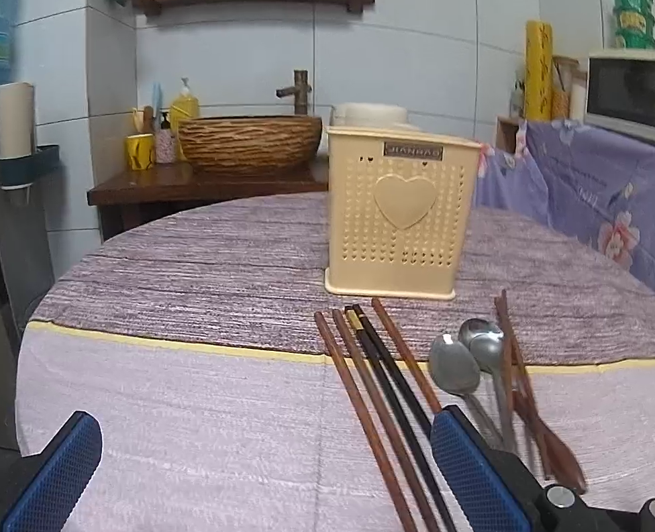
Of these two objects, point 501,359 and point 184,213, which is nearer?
point 501,359

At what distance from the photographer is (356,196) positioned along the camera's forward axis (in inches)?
14.35

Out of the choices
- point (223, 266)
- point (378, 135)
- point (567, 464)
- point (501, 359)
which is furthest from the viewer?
point (223, 266)

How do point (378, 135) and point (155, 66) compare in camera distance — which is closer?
point (378, 135)

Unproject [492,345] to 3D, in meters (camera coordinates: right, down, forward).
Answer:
(0.130, 0.059, 0.299)

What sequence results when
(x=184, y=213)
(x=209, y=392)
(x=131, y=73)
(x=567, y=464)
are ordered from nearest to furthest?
(x=567, y=464), (x=209, y=392), (x=184, y=213), (x=131, y=73)

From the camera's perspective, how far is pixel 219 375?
27.4 centimetres

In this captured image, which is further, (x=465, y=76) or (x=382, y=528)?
(x=465, y=76)

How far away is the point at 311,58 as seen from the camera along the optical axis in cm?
124.7

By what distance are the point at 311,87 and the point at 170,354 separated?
1195 millimetres

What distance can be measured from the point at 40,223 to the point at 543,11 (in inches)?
73.66

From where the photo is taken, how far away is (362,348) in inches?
12.37

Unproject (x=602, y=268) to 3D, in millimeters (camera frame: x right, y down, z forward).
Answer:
(416, -4, 518)

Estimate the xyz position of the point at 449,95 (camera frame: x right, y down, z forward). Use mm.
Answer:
(454, -609, 1350)

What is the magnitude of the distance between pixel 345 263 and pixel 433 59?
1.215 meters

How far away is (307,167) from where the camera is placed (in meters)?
1.085

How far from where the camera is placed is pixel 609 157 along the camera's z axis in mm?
854

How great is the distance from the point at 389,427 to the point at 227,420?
0.099 meters

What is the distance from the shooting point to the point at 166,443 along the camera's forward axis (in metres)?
0.208

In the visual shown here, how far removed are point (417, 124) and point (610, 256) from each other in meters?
0.815

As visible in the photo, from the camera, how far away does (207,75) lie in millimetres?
1216

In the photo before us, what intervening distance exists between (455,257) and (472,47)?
4.162ft

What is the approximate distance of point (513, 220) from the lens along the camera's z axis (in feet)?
2.262
